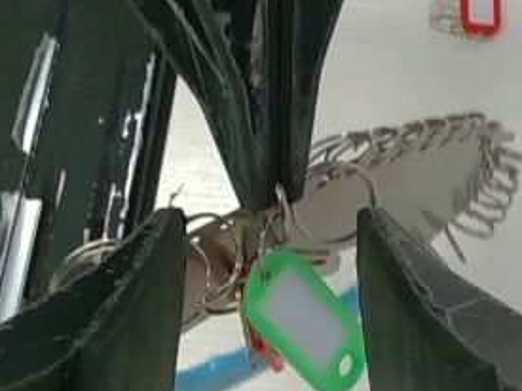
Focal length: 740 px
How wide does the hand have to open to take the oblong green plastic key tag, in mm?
21
